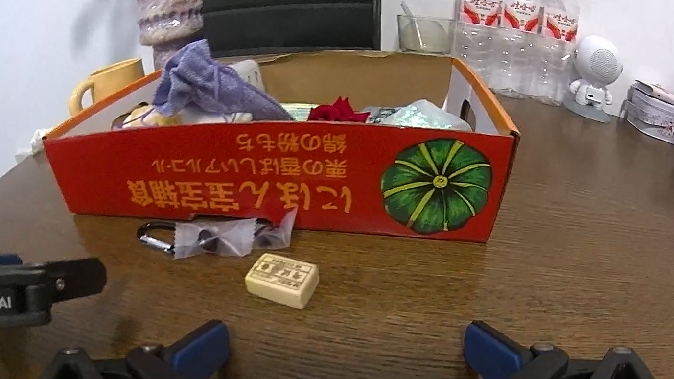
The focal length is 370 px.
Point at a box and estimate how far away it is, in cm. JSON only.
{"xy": [348, 177], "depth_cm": 19.1}
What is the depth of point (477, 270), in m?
0.193
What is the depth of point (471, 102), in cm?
26.8
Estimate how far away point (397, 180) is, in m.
0.189
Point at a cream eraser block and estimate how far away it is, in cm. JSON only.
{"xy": [286, 281], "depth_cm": 17.2}
